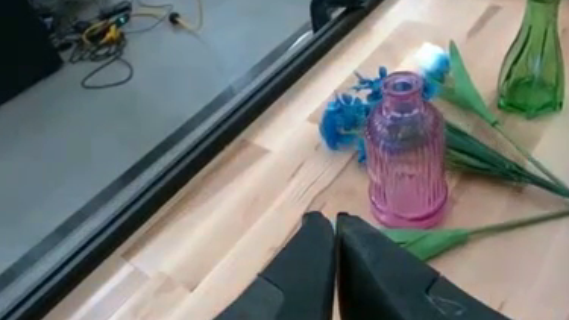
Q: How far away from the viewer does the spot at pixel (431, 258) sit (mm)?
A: 380 mm
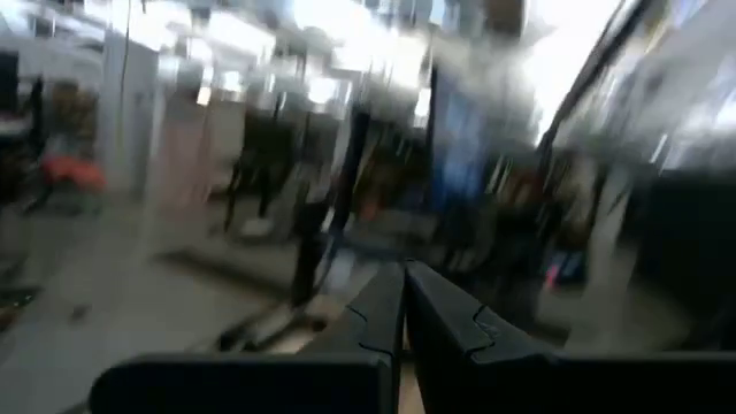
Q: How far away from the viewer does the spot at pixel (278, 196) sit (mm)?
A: 4232 mm
